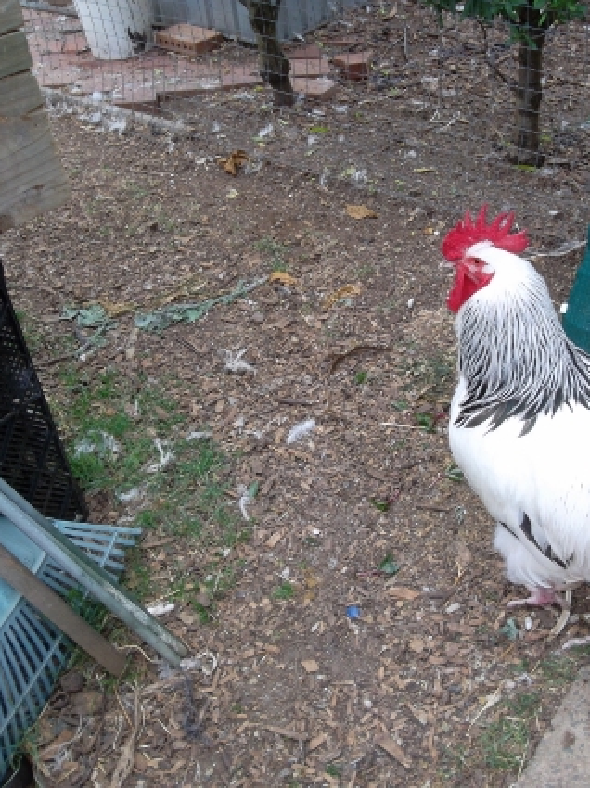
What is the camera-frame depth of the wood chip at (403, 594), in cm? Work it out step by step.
Edge pixels: (387, 590), (419, 595)
Actual size across the line of sight ≈ 4.6 cm
Size in pixels = √((419 - 387)² + (595 - 590)²) = 32 px
Focal length ≈ 870 px
Distance from the camera = focal length × actual size / size in pixels = 870 × 4.6 / 32 = 125.1 cm
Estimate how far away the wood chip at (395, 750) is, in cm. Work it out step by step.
Edge pixels: (376, 734), (411, 765)
Actual size across the line of sight ≈ 5.6 cm
Size in pixels = √((411 - 376)² + (765 - 734)²) = 47 px
Distance from the camera = focal length × actual size / size in pixels = 870 × 5.6 / 47 = 103.7 cm
